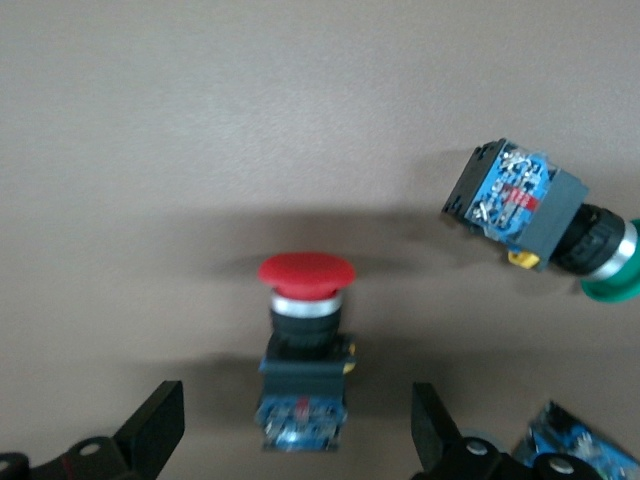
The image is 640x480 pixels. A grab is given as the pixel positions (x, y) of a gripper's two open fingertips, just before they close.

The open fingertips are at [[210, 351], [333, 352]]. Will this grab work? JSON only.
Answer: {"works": false, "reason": "finger_hits_object"}

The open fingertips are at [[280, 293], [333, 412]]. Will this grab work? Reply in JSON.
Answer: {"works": false, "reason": "too_narrow"}

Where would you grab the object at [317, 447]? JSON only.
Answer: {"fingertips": [[239, 341], [375, 341]]}

